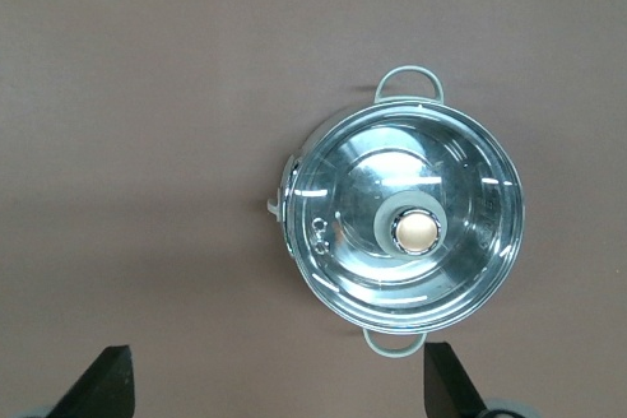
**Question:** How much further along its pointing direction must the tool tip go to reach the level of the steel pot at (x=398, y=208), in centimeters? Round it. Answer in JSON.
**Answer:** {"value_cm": 29}

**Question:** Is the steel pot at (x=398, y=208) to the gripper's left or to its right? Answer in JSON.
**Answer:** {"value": "right"}

